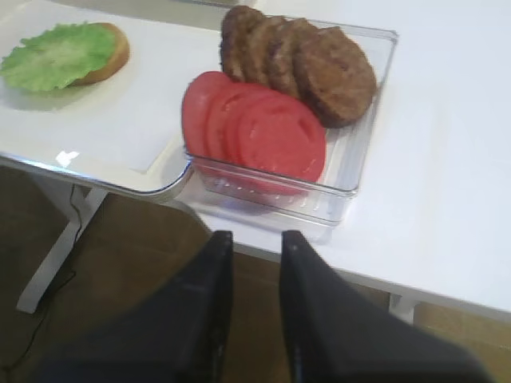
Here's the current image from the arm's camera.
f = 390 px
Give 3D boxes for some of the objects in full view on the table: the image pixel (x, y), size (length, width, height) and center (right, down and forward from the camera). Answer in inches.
1. clear plastic tray: [326, 201]; [7.7, 4.7, 2.0]; [1.7, -2.8, 13.3] in

